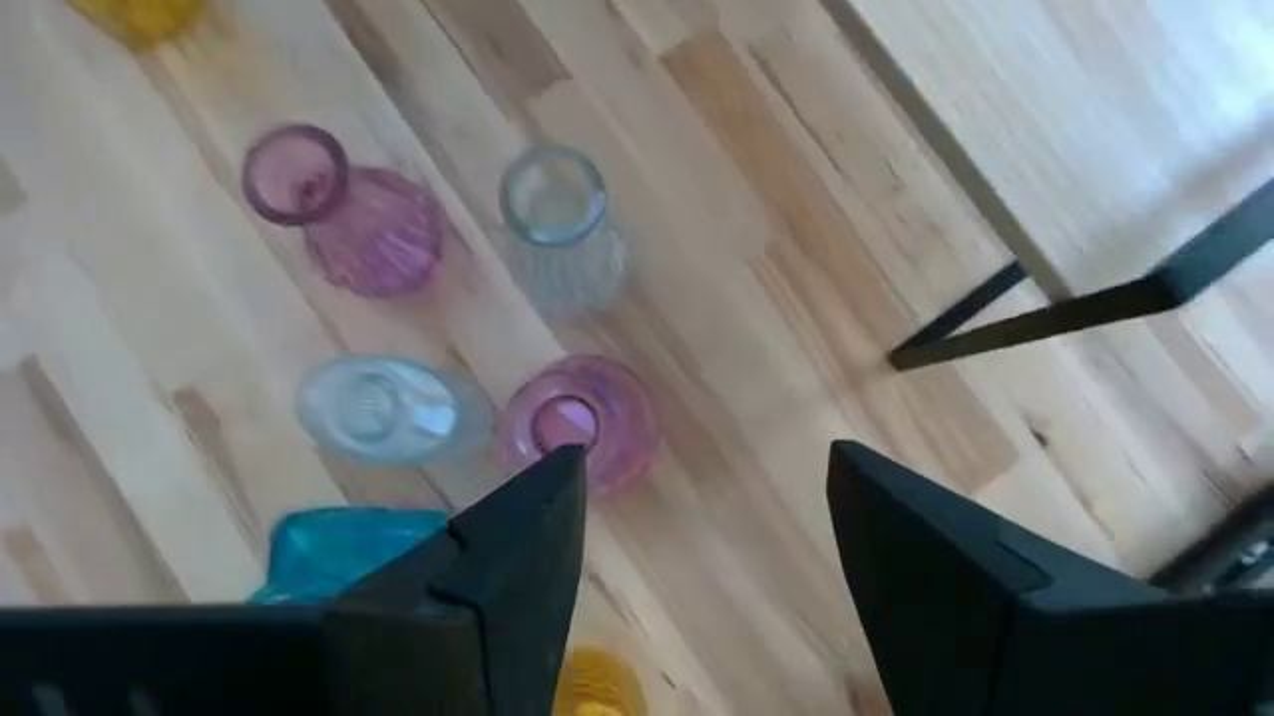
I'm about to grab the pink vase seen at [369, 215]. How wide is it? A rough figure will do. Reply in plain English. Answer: I'd estimate 45 millimetres.
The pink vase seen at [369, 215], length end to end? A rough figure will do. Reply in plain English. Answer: 92 millimetres, roughly.
